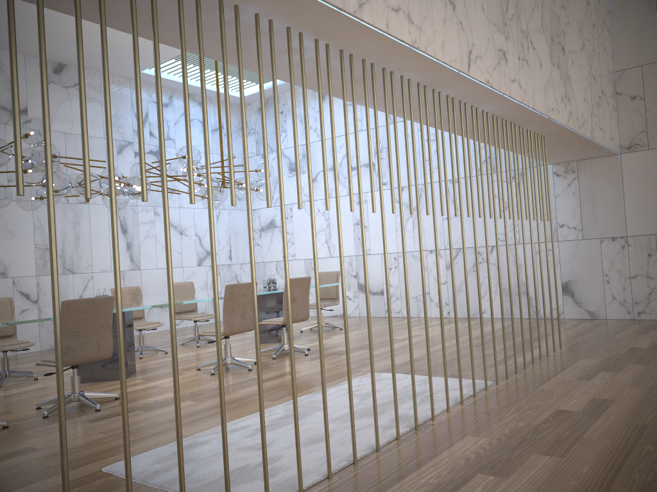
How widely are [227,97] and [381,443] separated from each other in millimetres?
2281

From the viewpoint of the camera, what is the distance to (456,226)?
10238mm

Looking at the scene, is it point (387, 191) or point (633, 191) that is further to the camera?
point (387, 191)

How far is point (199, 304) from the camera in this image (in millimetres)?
12136

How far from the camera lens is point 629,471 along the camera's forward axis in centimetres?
292

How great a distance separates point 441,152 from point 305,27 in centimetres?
754

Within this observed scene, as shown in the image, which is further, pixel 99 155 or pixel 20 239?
pixel 99 155

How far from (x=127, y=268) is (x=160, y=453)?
776 cm

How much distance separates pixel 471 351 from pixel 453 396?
0.40m

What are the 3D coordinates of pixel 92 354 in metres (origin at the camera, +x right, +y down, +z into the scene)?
(-2.10, 0.97, 5.08)

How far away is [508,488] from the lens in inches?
110

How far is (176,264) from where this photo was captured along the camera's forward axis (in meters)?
11.7

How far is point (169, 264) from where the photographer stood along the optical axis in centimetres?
235

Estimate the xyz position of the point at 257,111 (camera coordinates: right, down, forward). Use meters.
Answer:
(-1.65, -3.14, 13.24)

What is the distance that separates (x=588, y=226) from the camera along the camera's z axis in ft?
29.1

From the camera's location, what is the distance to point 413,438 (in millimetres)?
3665

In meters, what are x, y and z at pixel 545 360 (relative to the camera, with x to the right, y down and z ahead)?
(2.25, 1.19, 5.91)

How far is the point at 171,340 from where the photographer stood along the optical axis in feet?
7.69

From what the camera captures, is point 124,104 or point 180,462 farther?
point 124,104

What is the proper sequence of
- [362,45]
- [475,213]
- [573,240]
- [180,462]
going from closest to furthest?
[180,462] < [362,45] < [573,240] < [475,213]

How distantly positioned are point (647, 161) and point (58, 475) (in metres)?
8.43

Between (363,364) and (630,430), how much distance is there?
3199mm

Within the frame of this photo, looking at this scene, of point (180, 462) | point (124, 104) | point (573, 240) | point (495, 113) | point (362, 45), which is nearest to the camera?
point (180, 462)
